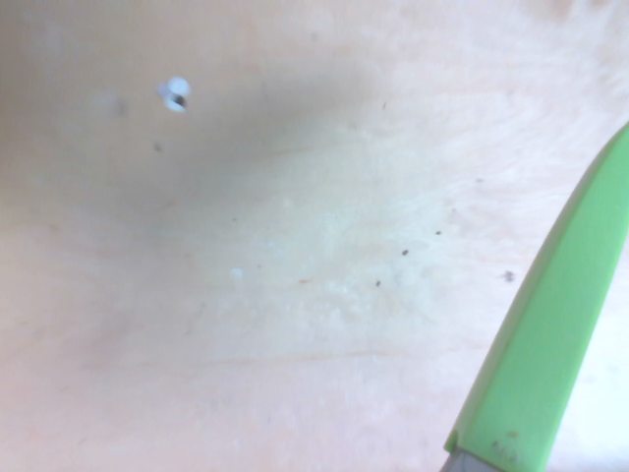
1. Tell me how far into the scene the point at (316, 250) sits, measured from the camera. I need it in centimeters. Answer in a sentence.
Along the camera's viewing axis, the point at (316, 250) is 30.0 cm out.
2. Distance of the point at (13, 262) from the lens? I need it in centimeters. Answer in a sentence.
The point at (13, 262) sits 30.2 cm from the camera.
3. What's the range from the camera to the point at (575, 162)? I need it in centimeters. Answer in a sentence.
The point at (575, 162) appears at a camera distance of 29.9 cm.
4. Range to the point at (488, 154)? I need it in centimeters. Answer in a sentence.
From where the picture was taken, the point at (488, 154) is about 29.9 cm away.
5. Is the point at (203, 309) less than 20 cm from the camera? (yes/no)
no
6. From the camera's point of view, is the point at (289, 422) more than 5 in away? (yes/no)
yes
